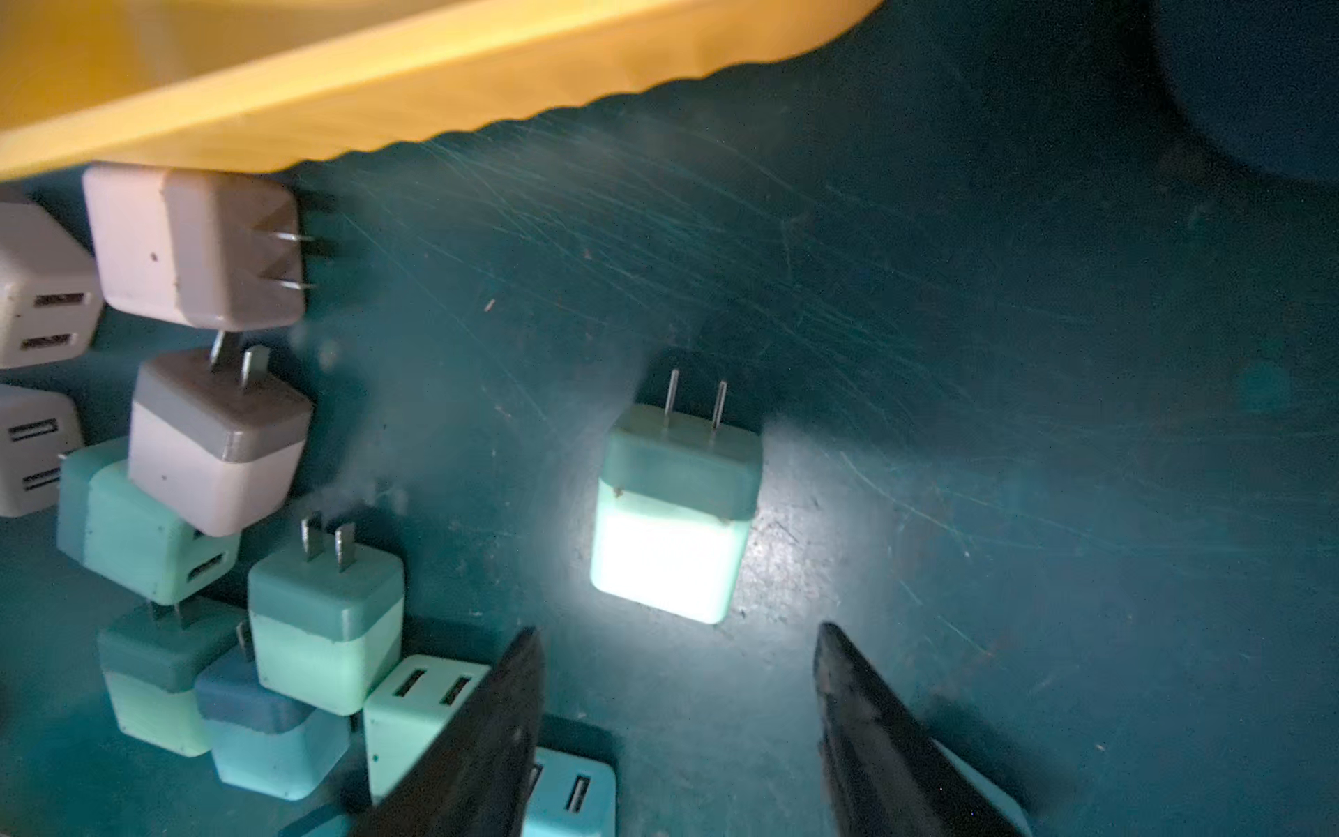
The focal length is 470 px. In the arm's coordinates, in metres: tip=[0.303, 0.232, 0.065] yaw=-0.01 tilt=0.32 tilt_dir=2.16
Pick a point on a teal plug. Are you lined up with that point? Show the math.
Teal plug: at (155, 652)
Spot straight below the gripper: (706, 589)
Gap right in the image ~ -0.199 m
Gap up in the image ~ -0.051 m
Image right, in the arm's axes = (cos(yaw), sin(yaw)) = (cos(-0.01), sin(-0.01)) = (1.000, -0.010)
Image up, in the arm's axes = (-sin(yaw), cos(yaw)) = (0.010, 1.000)
Move = gap right * image right + gap up * image up = -0.199 * (1.000, -0.010) + (-0.051) * (0.010, 1.000) = (-0.200, -0.049) m
Target = tip + move = (0.303, 0.232) + (-0.200, -0.049) = (0.103, 0.183) m
Length of the move = sqrt((-0.200)**2 + (-0.049)**2) = 0.206 m
Lined up (within 0.02 m)? 0.206 >= 0.02, so no
